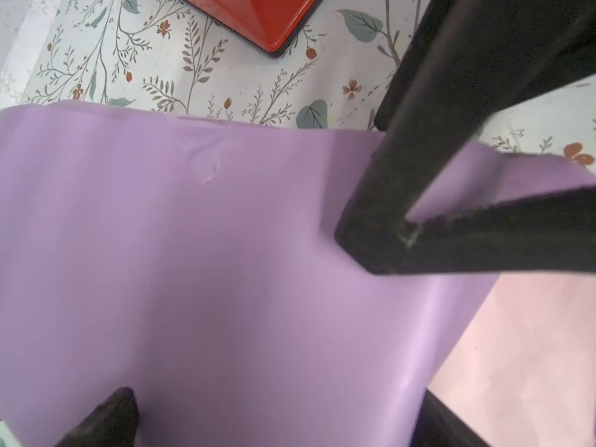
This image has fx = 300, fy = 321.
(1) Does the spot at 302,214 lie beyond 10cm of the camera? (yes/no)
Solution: No
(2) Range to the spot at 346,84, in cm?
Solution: 16.9cm.
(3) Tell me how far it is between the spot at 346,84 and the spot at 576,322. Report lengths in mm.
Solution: The distance is about 139mm.
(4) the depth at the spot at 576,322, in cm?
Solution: About 11.5cm.
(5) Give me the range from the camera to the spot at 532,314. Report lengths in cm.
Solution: The spot at 532,314 sits about 11.9cm away.
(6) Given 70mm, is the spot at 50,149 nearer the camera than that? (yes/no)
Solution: No
